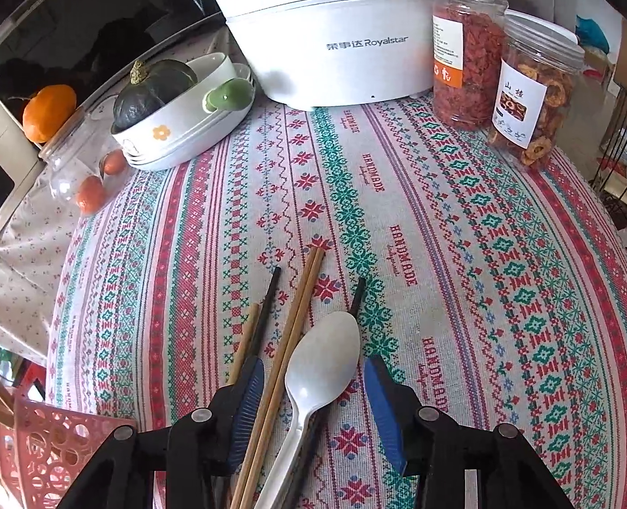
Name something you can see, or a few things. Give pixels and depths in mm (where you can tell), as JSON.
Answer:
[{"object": "white plastic spoon", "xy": [313, 381], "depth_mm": 116}, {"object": "white cooker", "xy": [336, 40]}, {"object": "dark squash", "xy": [156, 90], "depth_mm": 200}]

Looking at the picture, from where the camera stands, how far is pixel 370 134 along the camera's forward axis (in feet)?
0.70

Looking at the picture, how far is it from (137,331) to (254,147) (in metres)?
0.18

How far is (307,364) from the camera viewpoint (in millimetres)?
120

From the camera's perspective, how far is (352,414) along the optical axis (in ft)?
0.39

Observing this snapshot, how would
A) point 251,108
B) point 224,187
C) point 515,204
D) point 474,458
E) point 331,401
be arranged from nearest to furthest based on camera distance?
point 474,458 → point 331,401 → point 515,204 → point 224,187 → point 251,108

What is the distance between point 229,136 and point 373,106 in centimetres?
14.9

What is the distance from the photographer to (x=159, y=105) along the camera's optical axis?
0.21 metres

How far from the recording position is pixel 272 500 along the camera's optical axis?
96 millimetres

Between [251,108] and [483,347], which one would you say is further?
[251,108]

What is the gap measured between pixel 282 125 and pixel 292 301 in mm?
180

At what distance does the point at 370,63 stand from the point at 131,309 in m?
0.27

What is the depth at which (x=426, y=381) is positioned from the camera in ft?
0.38

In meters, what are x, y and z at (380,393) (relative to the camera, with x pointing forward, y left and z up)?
(0.087, -0.024, -0.049)

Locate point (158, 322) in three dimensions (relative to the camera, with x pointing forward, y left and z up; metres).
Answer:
(0.171, 0.112, -0.045)

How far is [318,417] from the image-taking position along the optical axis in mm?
120

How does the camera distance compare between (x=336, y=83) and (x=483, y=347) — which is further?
(x=336, y=83)

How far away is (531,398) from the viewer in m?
0.10
